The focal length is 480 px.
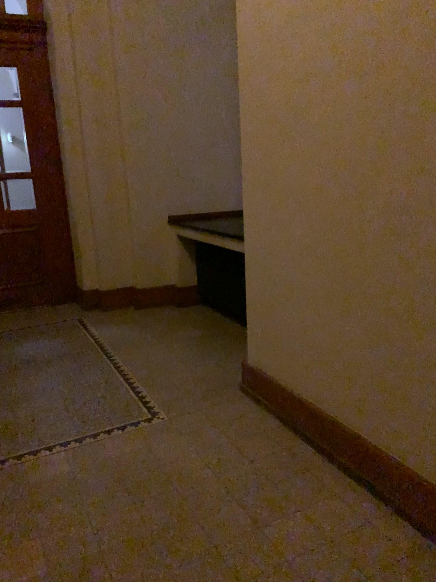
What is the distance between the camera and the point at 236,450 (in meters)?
2.49

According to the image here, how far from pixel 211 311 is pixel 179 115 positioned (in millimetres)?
1983

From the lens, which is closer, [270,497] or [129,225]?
[270,497]

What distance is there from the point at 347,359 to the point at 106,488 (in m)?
1.26

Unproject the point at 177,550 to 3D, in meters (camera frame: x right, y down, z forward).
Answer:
(-0.15, 1.02, 1.86)

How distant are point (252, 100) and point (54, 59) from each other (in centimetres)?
287

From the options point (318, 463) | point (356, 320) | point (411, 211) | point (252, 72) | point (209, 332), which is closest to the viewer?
point (411, 211)

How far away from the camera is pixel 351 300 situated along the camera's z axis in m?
2.12

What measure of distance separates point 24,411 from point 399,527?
7.21 feet

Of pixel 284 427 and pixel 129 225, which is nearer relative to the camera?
pixel 284 427

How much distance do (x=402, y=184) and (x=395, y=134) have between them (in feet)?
0.59

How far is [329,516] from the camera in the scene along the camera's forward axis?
1995mm

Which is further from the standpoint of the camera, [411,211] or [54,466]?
[54,466]

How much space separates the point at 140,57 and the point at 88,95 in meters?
0.62

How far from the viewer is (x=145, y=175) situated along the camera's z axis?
490cm

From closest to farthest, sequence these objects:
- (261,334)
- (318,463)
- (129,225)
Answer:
(318,463) < (261,334) < (129,225)

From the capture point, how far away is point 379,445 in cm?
208

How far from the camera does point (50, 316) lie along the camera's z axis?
4930mm

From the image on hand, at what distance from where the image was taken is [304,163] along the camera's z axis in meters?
2.28

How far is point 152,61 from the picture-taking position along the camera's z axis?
4.66 m

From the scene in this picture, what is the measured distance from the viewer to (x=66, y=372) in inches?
139

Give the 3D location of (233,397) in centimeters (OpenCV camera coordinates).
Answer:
(11, 72, 307)

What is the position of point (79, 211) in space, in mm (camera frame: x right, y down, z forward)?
(-1395, -741, 4910)
